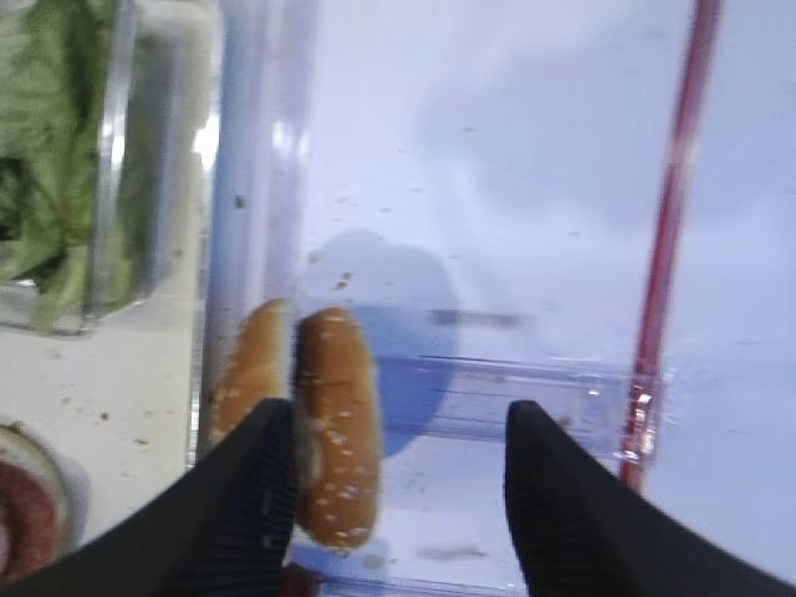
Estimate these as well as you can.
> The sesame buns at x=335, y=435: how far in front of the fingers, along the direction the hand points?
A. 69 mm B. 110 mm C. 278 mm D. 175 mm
A.
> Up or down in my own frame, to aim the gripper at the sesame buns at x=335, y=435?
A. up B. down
B.
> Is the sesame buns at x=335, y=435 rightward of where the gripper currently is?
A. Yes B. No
B.
